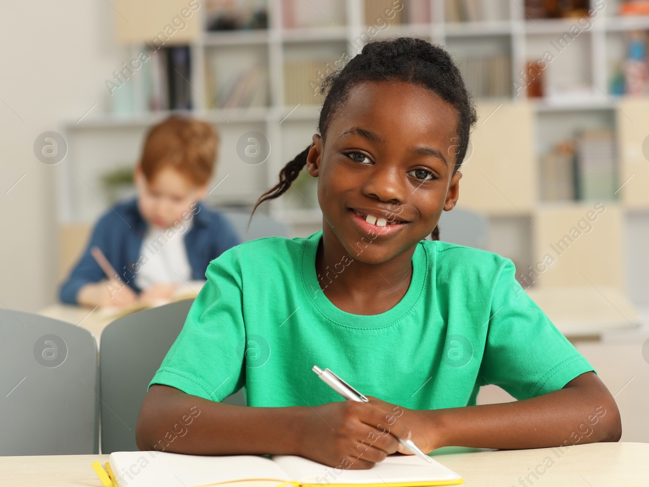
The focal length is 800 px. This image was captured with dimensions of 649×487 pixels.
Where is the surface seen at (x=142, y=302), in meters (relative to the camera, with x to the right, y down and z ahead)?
(-0.54, 0.17, 2.40)

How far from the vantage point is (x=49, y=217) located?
486 cm

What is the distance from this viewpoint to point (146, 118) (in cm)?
457

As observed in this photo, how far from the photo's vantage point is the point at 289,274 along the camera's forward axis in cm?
119

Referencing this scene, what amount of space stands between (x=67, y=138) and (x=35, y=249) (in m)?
0.71

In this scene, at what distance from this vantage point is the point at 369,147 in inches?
42.2

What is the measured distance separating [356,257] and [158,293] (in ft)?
4.69

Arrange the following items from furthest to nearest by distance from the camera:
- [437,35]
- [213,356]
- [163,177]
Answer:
[437,35], [163,177], [213,356]

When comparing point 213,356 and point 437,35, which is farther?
point 437,35

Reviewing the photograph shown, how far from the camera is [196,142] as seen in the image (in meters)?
3.00

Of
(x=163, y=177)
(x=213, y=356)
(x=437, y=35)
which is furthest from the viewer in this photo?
(x=437, y=35)

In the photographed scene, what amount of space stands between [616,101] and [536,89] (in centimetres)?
45

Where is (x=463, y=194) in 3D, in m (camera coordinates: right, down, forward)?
(0.78, -0.28, 4.47)

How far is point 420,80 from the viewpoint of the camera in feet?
3.62

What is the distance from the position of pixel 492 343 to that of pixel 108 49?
13.6 feet

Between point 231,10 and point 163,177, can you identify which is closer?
point 163,177

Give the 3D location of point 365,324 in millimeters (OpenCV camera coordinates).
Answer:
(58, 115, 1137)

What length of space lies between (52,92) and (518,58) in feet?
8.87

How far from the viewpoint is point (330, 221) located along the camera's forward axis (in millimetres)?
1131

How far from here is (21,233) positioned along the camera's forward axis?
487cm

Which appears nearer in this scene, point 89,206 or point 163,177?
point 163,177

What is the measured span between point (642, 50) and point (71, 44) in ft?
10.8

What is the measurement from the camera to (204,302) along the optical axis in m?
1.16
